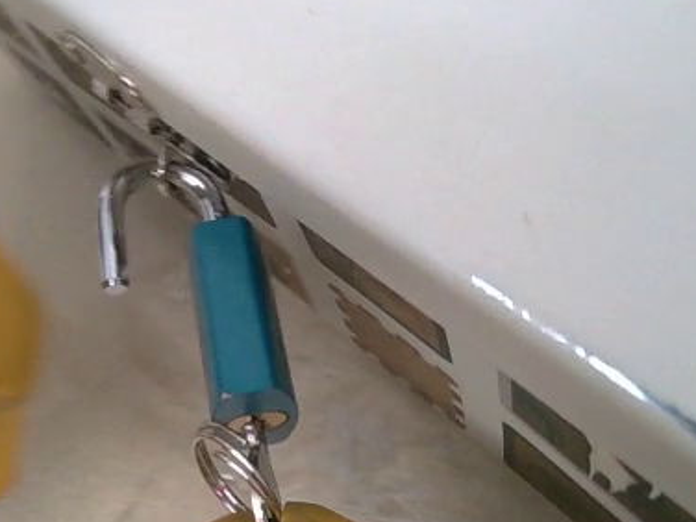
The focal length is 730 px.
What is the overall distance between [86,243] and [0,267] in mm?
101

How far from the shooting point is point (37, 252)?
0.18 metres

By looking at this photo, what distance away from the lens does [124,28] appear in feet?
0.31

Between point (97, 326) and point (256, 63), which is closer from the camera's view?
point (256, 63)

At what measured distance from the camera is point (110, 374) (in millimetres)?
160

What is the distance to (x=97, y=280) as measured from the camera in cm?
17.3

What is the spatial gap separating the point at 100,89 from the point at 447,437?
0.09 metres

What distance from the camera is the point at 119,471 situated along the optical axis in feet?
0.49

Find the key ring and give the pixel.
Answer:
(237, 463)

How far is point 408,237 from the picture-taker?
76mm

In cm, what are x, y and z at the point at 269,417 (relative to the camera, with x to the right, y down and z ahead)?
(-1.0, 2.0, 9.4)

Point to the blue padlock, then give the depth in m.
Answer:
(241, 319), 0.094 m

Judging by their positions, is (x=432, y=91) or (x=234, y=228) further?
(x=234, y=228)

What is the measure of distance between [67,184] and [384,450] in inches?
4.39

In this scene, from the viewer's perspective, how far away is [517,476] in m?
0.14

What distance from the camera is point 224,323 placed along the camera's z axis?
0.308 feet

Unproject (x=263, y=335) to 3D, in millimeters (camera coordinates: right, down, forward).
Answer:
(-11, 10, 93)

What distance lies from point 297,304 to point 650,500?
0.293ft

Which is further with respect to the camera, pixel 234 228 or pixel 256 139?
pixel 234 228
